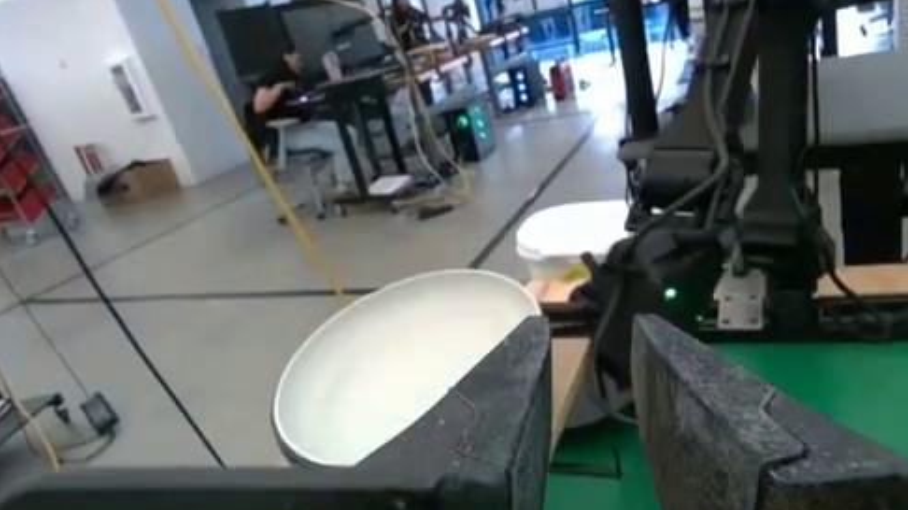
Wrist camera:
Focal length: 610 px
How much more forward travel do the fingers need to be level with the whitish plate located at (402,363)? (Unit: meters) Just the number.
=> 0.297
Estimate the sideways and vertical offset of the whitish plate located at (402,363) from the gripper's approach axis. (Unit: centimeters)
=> left: 11.3, down: 18.1
